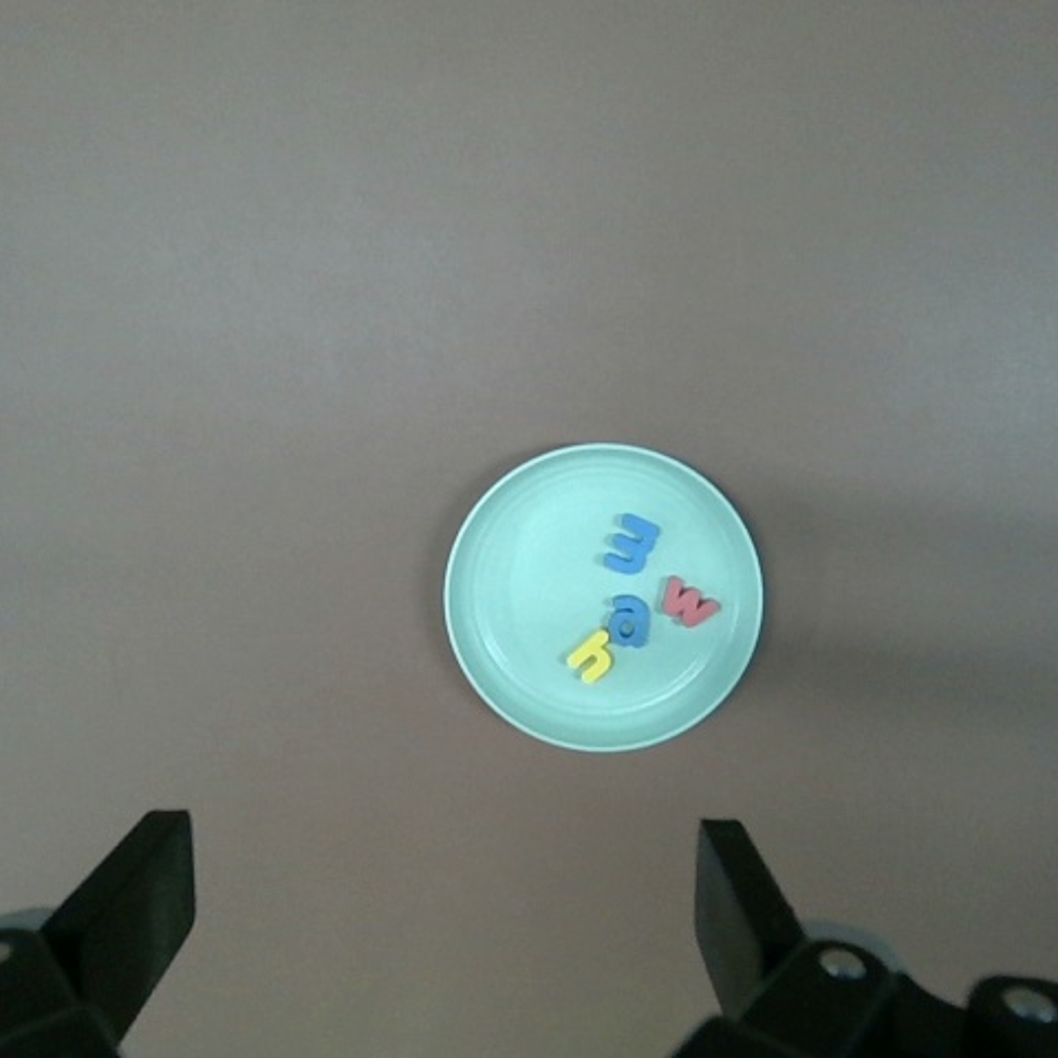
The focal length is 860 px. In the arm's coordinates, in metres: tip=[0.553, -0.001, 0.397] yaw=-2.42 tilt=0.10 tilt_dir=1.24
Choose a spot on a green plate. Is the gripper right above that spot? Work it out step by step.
Green plate: pixel (530, 585)
Spot straight below the gripper: (537, 550)
Gap right in the image ≈ -0.005 m
Gap up in the image ≈ -0.024 m
Image right, in the arm's axes = (cos(yaw), sin(yaw)) = (cos(-2.42), sin(-2.42)) = (-0.751, -0.661)
Image up, in the arm's axes = (-sin(yaw), cos(yaw)) = (0.661, -0.751)
Move = gap right · image right + gap up · image up = -0.005 · (-0.751, -0.661) + (-0.024) · (0.661, -0.751) = (-0.012, 0.021) m
Target = tip + move = (0.553, -0.001) + (-0.012, 0.021) = (0.541, 0.020) m
Length of the move = √((-0.012)² + 0.021²) = 0.024 m
Lined up (within 0.02 m)? 0.024 ≥ 0.02, so no
